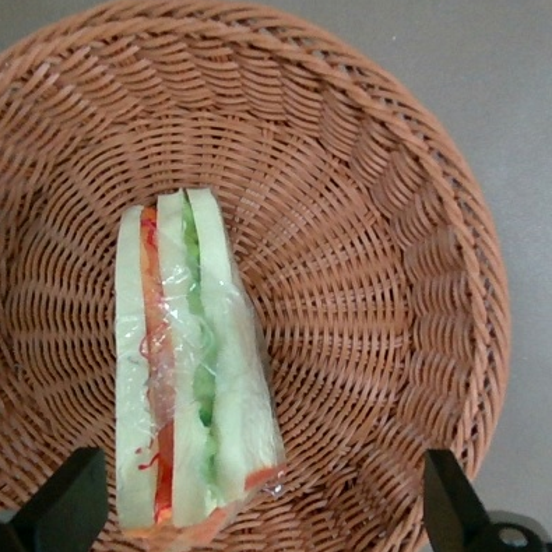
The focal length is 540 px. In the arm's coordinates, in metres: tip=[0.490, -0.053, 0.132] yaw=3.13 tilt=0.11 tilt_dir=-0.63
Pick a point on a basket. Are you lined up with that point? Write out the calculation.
Basket: at (136, 99)
Going straight down, the gripper lands at: (304, 364)
Offset right in the picture: about -0.081 m
Offset up in the picture: about 0.133 m
Picture right, in the arm's axes = (cos(yaw), sin(yaw)) = (cos(3.13), sin(3.13)) = (-1.000, 0.012)
Picture up, in the arm's axes = (-sin(yaw), cos(yaw)) = (-0.012, -1.000)
Move = offset right * picture right + offset up * picture up = -0.081 * (-1.000, 0.012) + 0.133 * (-0.012, -1.000) = (0.079, -0.134) m
Target = tip + move = (0.490, -0.053) + (0.079, -0.134) = (0.569, -0.187) m
Distance to move = sqrt(0.079^2 + (-0.134)^2) = 0.156 m
Lined up (within 0.02 m)? 0.156 >= 0.02, so no
